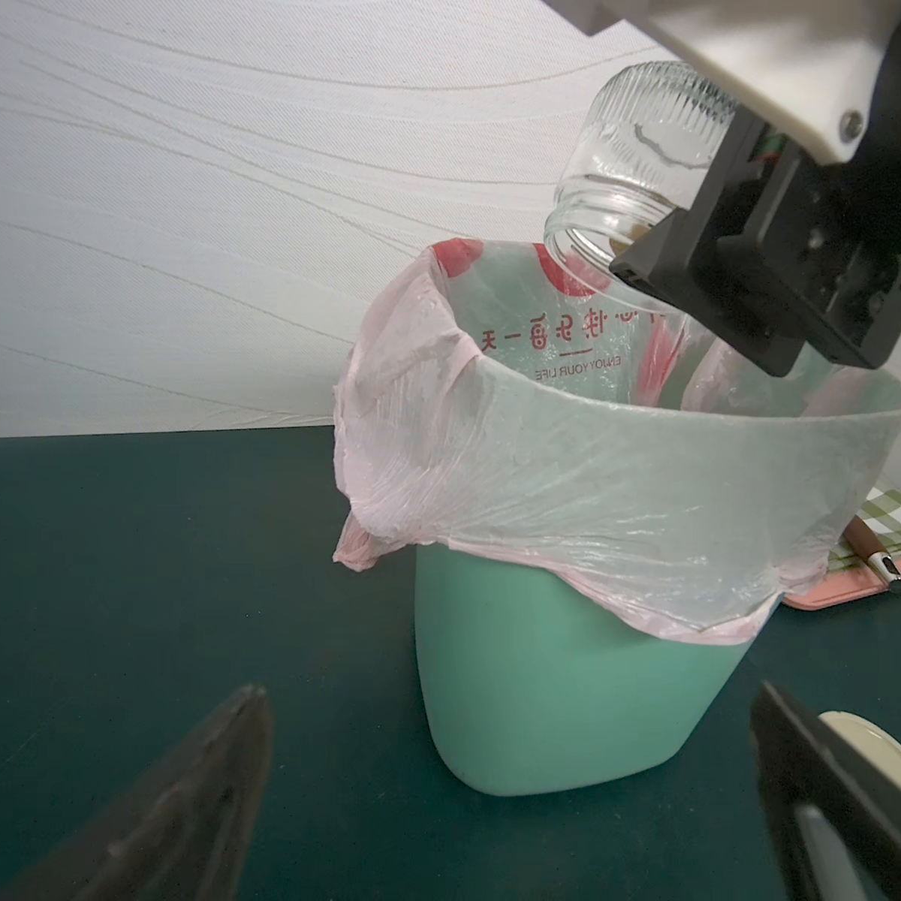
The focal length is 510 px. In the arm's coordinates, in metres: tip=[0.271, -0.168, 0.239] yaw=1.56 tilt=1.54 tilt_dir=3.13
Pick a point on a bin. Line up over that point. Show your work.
Bin: pixel (561, 703)
Where the gripper would land: below the image
Offset right in the image ≈ 0.046 m
Offset up in the image ≈ 0.097 m
Image right, in the arm's axes = (cos(yaw), sin(yaw)) = (cos(1.56), sin(1.56)) = (0.011, 1.000)
Image up, in the arm's axes = (-sin(yaw), cos(yaw)) = (-1.000, 0.011)
Move = offset right * image right + offset up * image up = 0.046 * (0.011, 1.000) + 0.097 * (-1.000, 0.011) = (-0.096, 0.047) m
Target = tip + move = (0.271, -0.168) + (-0.096, 0.047) = (0.175, -0.121) m
Length of the move = sqrt((-0.096)^2 + 0.047^2) = 0.107 m
Lined up already (within 0.02 m)? 0.107 >= 0.02, so no
